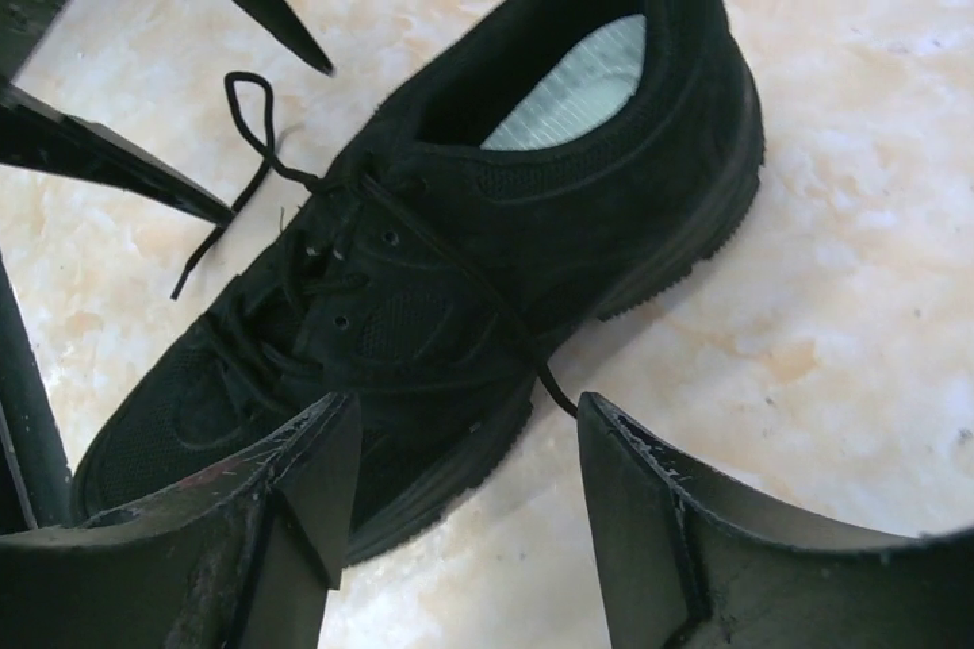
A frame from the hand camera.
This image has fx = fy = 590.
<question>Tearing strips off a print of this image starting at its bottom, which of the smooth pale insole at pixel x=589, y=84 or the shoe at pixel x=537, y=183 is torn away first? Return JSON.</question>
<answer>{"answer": "the shoe"}</answer>
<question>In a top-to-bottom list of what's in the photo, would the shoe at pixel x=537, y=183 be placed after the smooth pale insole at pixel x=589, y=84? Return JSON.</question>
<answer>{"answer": "yes"}</answer>
